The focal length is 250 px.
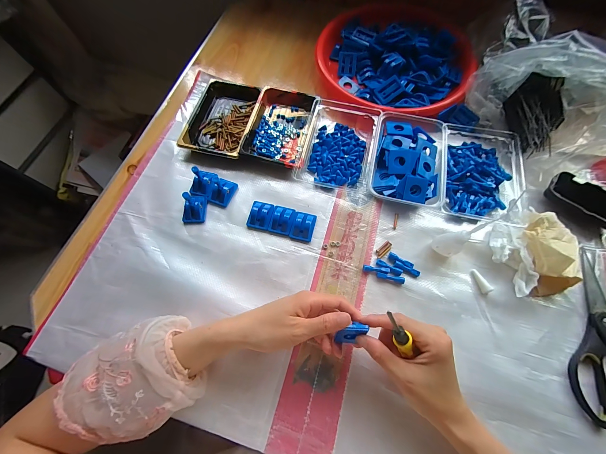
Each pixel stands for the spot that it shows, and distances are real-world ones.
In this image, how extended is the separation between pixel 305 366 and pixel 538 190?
0.455 metres

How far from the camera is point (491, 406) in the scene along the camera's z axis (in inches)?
12.05

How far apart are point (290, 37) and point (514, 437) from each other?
775 mm

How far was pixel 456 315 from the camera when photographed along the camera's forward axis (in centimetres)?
34.3

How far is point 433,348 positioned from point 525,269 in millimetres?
207

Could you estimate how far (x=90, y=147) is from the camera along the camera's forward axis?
0.941 m

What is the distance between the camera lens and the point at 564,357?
325mm

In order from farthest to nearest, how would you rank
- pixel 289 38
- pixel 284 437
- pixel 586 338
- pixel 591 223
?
1. pixel 289 38
2. pixel 591 223
3. pixel 586 338
4. pixel 284 437

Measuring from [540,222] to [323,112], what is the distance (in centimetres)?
38.4

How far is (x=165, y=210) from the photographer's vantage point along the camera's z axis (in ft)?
1.326

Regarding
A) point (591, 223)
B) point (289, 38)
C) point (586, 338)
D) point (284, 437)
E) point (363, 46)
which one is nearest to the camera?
point (284, 437)

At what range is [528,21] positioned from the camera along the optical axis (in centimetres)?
41.9

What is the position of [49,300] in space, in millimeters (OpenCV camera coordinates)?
(-353, 102, 354)

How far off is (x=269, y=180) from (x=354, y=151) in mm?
156

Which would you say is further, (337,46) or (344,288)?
(337,46)

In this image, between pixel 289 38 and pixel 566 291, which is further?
pixel 289 38

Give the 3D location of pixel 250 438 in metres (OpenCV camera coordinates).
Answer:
(-0.060, 0.246, 0.295)

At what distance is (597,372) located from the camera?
31.4 centimetres

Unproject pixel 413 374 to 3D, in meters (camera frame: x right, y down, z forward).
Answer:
(0.113, 0.151, 0.260)

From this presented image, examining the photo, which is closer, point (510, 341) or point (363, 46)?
point (510, 341)

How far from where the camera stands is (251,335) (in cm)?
27.1

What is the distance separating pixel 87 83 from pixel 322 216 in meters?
1.166

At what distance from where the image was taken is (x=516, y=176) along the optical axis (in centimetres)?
39.7
